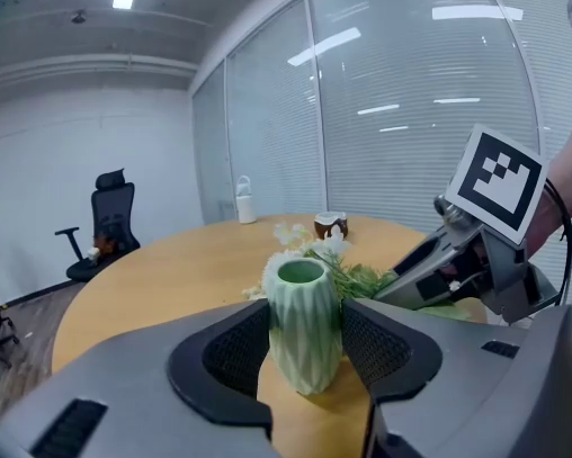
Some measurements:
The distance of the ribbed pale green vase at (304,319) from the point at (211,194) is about 2311 millimeters.
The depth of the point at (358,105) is 692 millimeters.
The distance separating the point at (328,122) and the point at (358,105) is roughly 196 millimeters.
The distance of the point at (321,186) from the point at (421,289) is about 920 millimeters.
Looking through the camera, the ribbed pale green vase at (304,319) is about 88 millimeters away.
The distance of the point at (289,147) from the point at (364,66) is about 662 millimeters.
